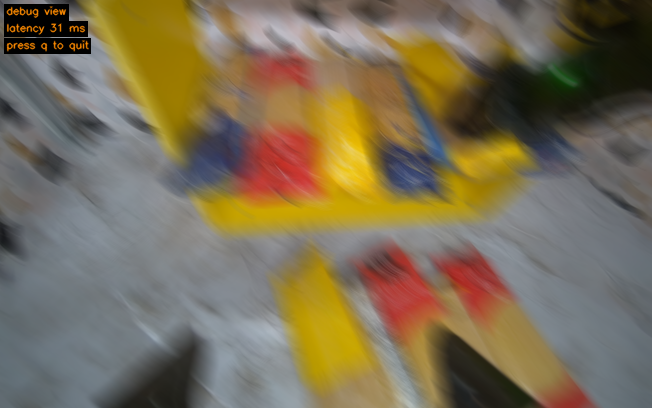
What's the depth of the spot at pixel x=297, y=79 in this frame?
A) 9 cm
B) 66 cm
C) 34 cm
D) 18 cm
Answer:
C)
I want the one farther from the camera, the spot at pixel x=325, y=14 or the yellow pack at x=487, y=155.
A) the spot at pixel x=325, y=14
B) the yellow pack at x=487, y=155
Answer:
A)
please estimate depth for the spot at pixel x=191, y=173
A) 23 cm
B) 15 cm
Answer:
A)
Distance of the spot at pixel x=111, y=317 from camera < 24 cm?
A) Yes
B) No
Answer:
B)
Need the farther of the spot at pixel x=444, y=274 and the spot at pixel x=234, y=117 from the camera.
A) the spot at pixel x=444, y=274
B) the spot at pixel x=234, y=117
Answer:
A)
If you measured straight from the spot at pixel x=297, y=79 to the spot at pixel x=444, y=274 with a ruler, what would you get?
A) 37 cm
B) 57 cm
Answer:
A)
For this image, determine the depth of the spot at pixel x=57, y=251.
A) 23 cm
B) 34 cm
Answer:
B)
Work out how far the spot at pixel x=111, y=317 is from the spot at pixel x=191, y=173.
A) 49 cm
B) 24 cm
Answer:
B)
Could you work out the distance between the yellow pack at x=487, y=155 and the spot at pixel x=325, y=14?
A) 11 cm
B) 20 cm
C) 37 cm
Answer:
C)
